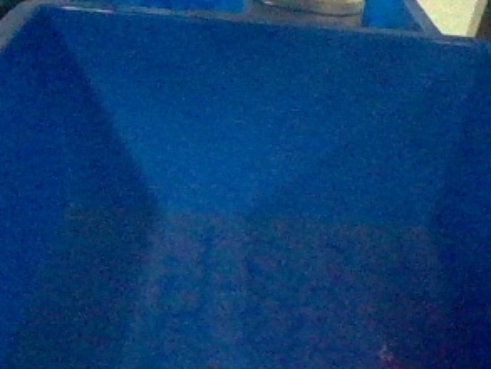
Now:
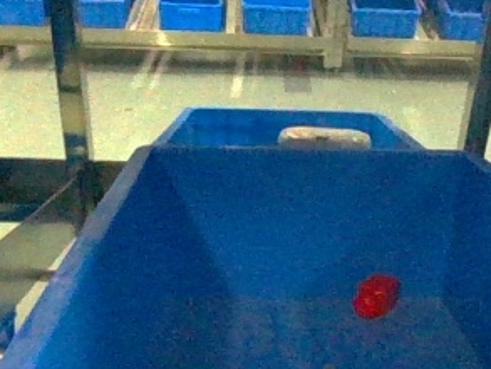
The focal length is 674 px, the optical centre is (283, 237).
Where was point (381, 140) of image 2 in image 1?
out of view
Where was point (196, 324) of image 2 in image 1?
[102, 251]
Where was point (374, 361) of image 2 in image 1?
[328, 322]
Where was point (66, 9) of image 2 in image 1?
out of view
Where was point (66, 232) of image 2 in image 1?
out of view
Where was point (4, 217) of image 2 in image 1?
out of view
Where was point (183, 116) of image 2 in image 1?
out of view
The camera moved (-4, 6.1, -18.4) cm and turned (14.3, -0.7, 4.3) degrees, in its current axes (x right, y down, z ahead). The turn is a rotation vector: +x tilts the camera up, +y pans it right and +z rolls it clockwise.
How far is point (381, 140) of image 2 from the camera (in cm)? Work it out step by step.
In image 1: out of view, so can't triangulate
Estimated depth ≈ 100.1 cm
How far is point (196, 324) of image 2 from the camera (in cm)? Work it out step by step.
In image 1: (102, 251)
Lens distortion: small
With the camera's turn undone = (102, 251) rotated by (-14.3, 0.7, -4.3) degrees = (112, 437)
Shift in y = 437 - 324 = 113 px
Pixels from centre = 437 - 237 = 200 px
Depth = (focal length · move down - pixels from centre · move ahead) / shift = (674 · 6.1 - 200 · (-18.4)) / 113 = (4111.4 - (-3680)) / 113 = 7791.4 / 113 = 69.0 cm
